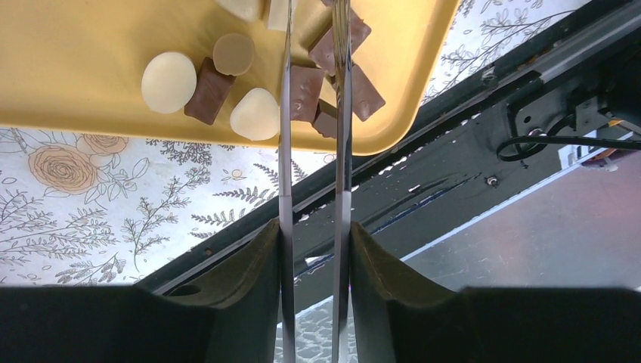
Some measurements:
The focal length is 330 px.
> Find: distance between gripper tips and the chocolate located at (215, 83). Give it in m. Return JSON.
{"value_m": 0.108}
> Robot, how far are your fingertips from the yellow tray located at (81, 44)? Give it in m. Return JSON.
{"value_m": 0.166}
